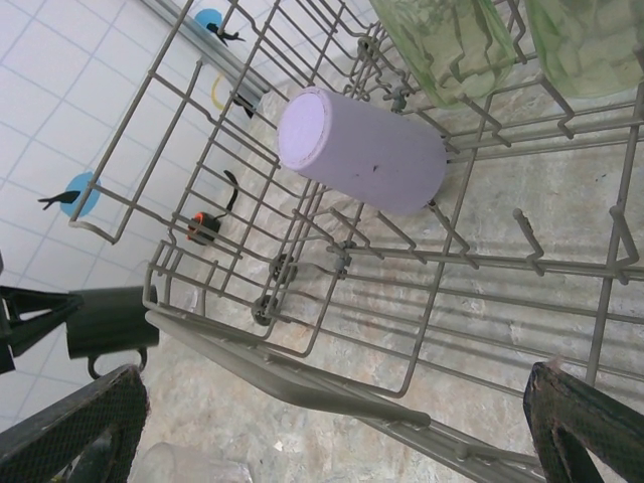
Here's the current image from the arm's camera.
To stop the opaque lavender tumbler at 383,158 from being pushed sideways into the black mug, which side of the opaque lavender tumbler at 383,158 should a stopper go on, left or right, as the camera sees it?
left
If the photo were cut along a vertical line running between the opaque lavender tumbler at 383,158 and the black mug, which piece would hold the black mug, the right or left one?
left
With two side-by-side cameras at this spot, which would have the bigger pixel offset between views: the opaque lavender tumbler at 383,158 or the black mug?
the opaque lavender tumbler
Facing the same way as the lens, would the light green tumbler at 455,42 be off to your left or right?
right
If the black mug were picked up and set down right beside the light green tumbler at 455,42, would it have moved mostly away from the camera or toward the camera?
toward the camera
